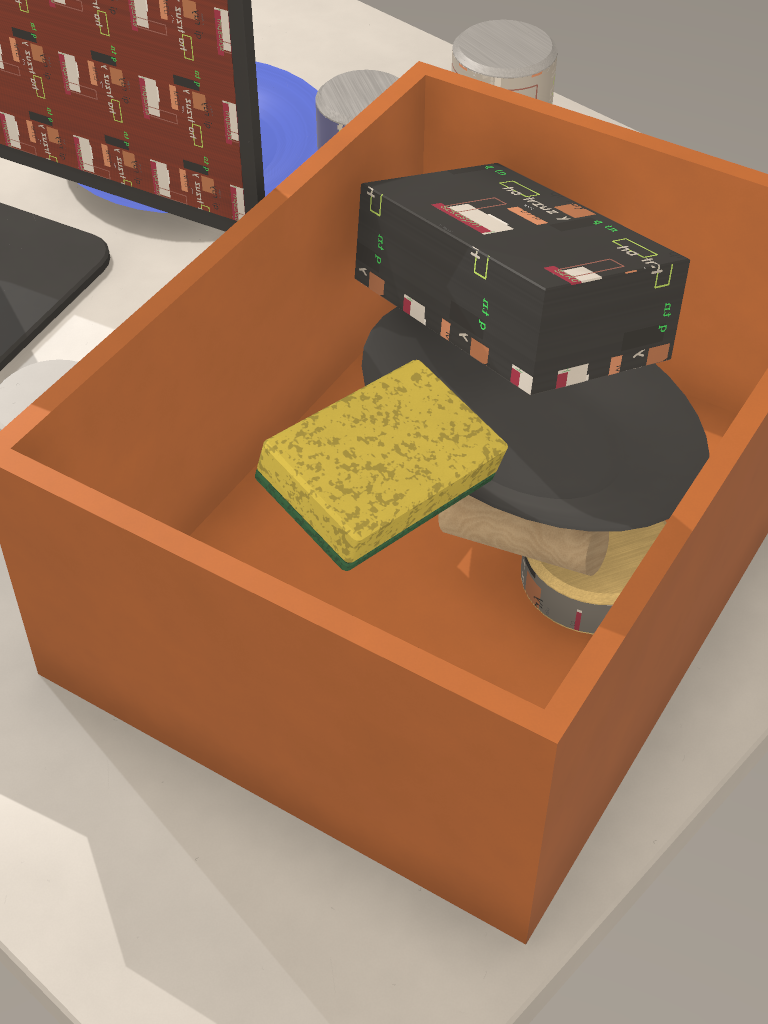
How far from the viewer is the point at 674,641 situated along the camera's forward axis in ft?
2.37

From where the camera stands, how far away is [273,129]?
3.766 feet

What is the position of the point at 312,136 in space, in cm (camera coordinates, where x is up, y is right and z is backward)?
(28.7, -5.5, -112.4)

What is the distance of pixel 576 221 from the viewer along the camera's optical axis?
0.83 m

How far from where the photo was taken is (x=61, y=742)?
0.77 metres

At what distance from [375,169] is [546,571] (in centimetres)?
27.0

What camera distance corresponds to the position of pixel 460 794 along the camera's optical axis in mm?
635

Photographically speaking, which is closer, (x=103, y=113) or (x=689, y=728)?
(x=689, y=728)

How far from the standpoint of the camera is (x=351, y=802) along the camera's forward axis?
69.6 cm

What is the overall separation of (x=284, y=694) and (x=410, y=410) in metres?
0.16

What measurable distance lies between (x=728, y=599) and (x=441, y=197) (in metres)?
0.28

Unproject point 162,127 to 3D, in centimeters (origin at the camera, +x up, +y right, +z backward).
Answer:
(21.5, -12.4, -81.9)

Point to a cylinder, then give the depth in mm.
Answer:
[525,536], 787 mm

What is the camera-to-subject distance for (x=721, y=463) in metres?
0.67

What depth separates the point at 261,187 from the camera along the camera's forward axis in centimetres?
82.2

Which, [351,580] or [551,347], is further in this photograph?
[351,580]

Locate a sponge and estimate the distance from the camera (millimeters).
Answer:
[379, 463], 712 millimeters

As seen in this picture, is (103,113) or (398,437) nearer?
(398,437)

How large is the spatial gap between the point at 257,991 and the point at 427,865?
0.319 ft
